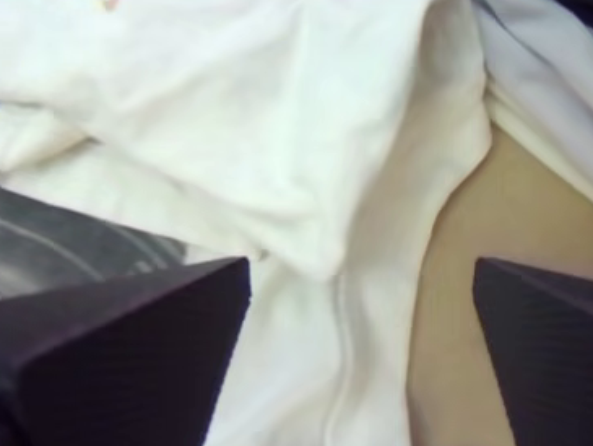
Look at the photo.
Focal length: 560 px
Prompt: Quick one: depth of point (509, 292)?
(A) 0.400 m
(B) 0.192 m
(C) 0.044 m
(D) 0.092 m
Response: D

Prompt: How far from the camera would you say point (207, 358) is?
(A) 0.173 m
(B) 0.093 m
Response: B

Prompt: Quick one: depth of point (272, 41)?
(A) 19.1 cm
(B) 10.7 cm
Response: A

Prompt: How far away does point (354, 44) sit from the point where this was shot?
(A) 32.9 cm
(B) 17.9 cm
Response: B

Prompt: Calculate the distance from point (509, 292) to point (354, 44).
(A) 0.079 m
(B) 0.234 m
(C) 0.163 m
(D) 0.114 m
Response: D

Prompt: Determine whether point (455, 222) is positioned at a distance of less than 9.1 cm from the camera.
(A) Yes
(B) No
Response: B

